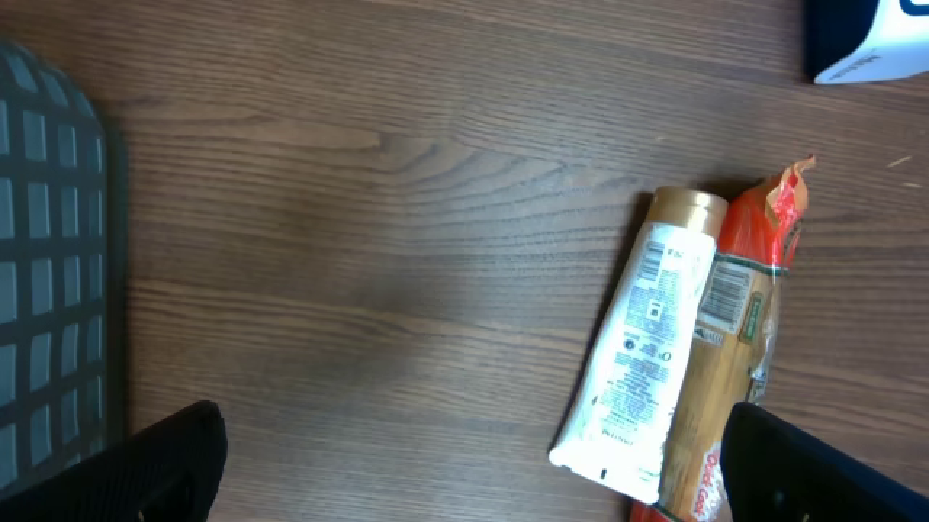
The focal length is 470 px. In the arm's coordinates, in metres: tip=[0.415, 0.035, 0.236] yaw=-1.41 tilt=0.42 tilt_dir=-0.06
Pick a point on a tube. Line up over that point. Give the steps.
Tube: at (607, 447)
Spot straight below the gripper: (432, 295)
Offset right in the picture: about 0.122 m
Offset up in the picture: about -0.105 m
Picture right, in the arm's axes = (cos(yaw), sin(yaw)) = (cos(-1.41), sin(-1.41)) = (0.160, -0.987)
Picture up, in the arm's axes = (-sin(yaw), cos(yaw)) = (0.987, 0.160)
Move = offset right * picture right + offset up * picture up = 0.122 * (0.160, -0.987) + (-0.105) * (0.987, 0.160) = (-0.084, -0.137) m
Target = tip + move = (0.415, 0.035) + (-0.084, -0.137) = (0.331, -0.102) m
Length of the move = sqrt((-0.084)^2 + (-0.137)^2) = 0.161 m
Lined up before moving (within 0.02 m)? 0.161 >= 0.02, so no
